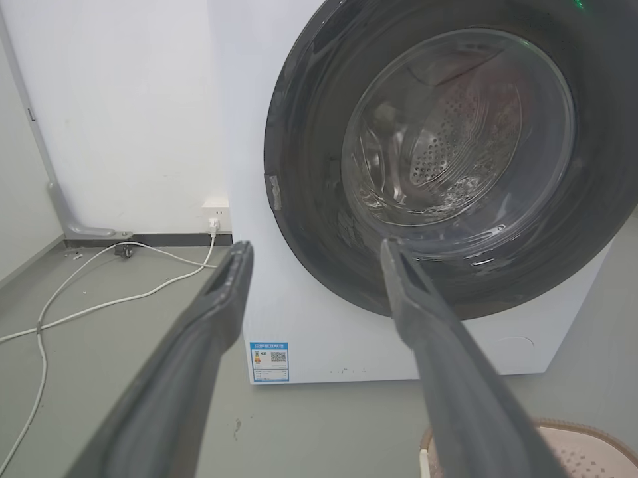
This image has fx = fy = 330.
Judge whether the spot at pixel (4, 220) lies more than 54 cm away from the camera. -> Yes
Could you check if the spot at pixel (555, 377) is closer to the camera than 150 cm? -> Yes
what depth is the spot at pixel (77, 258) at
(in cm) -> 116.5 cm
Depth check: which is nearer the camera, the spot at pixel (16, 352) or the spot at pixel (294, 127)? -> The spot at pixel (294, 127)
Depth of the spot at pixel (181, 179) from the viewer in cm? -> 110.4 cm
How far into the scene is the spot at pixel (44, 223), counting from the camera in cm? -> 105.8 cm
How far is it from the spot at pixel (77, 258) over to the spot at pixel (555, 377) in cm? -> 147.6 cm
